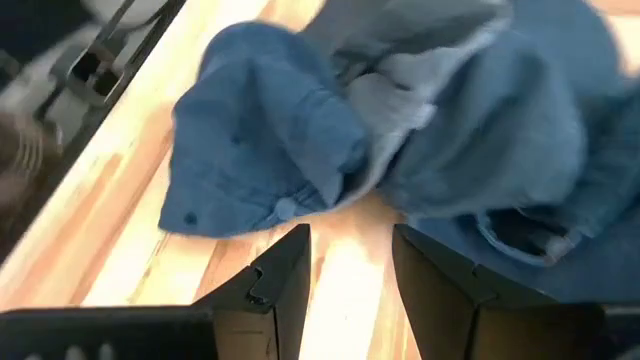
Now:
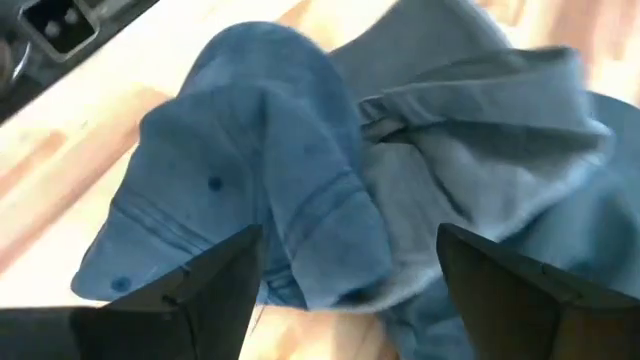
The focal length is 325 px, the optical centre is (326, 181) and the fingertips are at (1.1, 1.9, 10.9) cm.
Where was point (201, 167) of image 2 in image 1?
[221, 130]
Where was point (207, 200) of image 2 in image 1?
[233, 152]
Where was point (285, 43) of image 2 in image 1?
[260, 32]
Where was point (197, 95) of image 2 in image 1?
[206, 79]
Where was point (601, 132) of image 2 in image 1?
[495, 4]
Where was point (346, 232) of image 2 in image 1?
[327, 120]
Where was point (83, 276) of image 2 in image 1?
[164, 219]
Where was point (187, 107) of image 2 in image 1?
[201, 90]
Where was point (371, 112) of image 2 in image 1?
[343, 63]
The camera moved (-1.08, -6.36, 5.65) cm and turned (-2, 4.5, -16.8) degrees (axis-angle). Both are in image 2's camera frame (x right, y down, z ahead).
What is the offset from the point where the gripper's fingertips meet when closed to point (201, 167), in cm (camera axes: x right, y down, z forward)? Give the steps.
Match in image 1: (221, 130)
Lens distortion: small
Without the rotation = (221, 130) rotated by (2, -4.5, 16.8) degrees = (213, 84)
Parallax in y = 84 - 167 = -83 px
Pixels from centre = 84 - 181 = -97 px
Depth = (focal length * move down - pixels from centre * move ahead) / parallax = (325 * (-6.36) - (-97) * 5.65) / (-83) = (-2067 - (-548.05)) / (-83) = -1518.95 / (-83) = 18.3 cm
Right of the camera = (x - centre x) * depth / focal length = (201 - 326) * 18.3 / 325 = -7.0 cm
Down from the camera = (y - centre y) * depth / focal length = (167 - 181) * 18.3 / 325 = -0.8 cm
Offset = (right, down, depth) - fingertips = (-7.0, -0.8, 18.3) - (1.1, 1.9, 10.9) = (-8.1, -2.7, 7.4) cm
Between the fingers? no
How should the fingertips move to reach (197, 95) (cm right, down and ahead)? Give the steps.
Match in image 1: (206, 79)
Lens distortion: small
Without the rotation = (206, 79) rotated by (2, -4.5, 16.8) degrees = (213, 28)
Parallax in y = 28 - 95 = -67 px
Pixels from centre = 28 - 181 = -153 px
Depth = (focal length * move down - pixels from centre * move ahead) / parallax = (325 * (-6.36) - (-153) * 5.65) / (-67) = (-2067 - (-864.45)) / (-67) = -1202.55 / (-67) = 17.9 cm
Right of the camera = (x - centre x) * depth / focal length = (197 - 326) * 17.9 / 325 = -7.1 cm
Down from the camera = (y - centre y) * depth / focal length = (95 - 181) * 17.9 / 325 = -4.7 cm
Offset = (right, down, depth) - fingertips = (-7.1, -4.7, 17.9) - (1.1, 1.9, 10.9) = (-8.2, -6.6, 7.0) cm
Between the fingers? no
